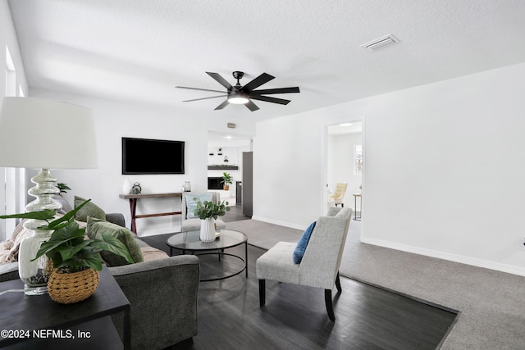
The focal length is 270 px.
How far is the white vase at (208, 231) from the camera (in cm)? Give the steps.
Edges: (207, 218), (207, 242)
Physical size ≈ 28.6 cm
Size in the image = 242 - 218 = 24 px
Distance from the camera = focal length * physical size / size in the image = 270 * 28.6 / 24 = 321.8 cm
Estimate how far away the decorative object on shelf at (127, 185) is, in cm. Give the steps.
Edges: (127, 177), (126, 194)
Physical size ≈ 31.4 cm
Size in the image = sqrt((127 - 126)^2 + (194 - 177)^2) = 17 px
Distance from the camera = focal length * physical size / size in the image = 270 * 31.4 / 17 = 498.7 cm
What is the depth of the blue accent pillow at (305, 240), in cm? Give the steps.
Edges: (312, 222), (296, 264)
Physical size ≈ 40.6 cm
Size in the image = sqrt((312 - 296)^2 + (264 - 222)^2) = 45 px
Distance from the camera = focal length * physical size / size in the image = 270 * 40.6 / 45 = 243.6 cm
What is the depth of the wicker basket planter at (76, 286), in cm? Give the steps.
Edges: (47, 286), (98, 284)
Physical size ≈ 20.5 cm
Size in the image = sqrt((98 - 47)^2 + (286 - 284)^2) = 51 px
Distance from the camera = focal length * physical size / size in the image = 270 * 20.5 / 51 = 108.5 cm
